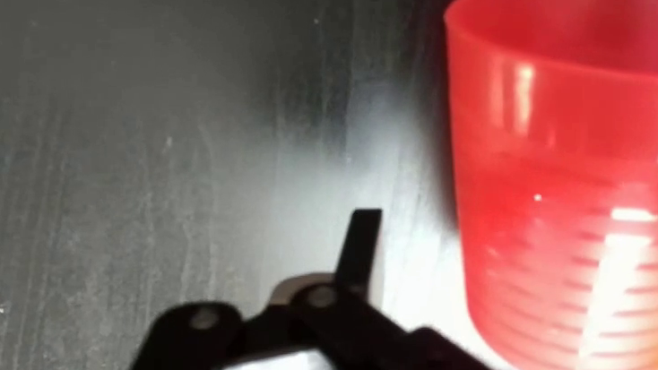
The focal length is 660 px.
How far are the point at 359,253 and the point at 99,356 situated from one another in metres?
0.12

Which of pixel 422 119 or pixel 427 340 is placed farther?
pixel 422 119

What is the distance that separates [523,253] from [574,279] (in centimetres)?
1.2

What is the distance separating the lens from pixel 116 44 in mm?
180

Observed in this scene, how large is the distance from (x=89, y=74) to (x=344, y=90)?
0.07 metres

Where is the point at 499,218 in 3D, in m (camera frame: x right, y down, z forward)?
(0.037, 0.007, 0.140)

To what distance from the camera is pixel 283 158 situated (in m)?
0.19

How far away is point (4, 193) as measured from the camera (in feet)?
0.64

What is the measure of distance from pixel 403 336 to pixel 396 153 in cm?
9.9

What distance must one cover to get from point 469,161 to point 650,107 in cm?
4.4

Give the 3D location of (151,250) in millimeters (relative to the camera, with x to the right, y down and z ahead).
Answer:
(-51, 19, 203)

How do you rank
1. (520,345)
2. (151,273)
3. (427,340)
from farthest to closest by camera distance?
(151,273) → (520,345) → (427,340)

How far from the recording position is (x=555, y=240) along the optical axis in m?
0.13

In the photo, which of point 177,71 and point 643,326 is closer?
point 643,326

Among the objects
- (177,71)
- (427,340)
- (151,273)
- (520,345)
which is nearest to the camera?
(427,340)

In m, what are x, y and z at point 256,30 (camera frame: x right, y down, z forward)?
(-0.019, -0.041, 0.178)

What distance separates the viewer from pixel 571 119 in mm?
116

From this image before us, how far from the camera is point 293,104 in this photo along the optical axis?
0.610 ft

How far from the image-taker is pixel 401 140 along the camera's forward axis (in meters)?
0.19

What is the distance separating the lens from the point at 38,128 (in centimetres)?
18.9

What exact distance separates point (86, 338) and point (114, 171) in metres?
0.06

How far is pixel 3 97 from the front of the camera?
186 mm

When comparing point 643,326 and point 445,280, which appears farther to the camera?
point 445,280
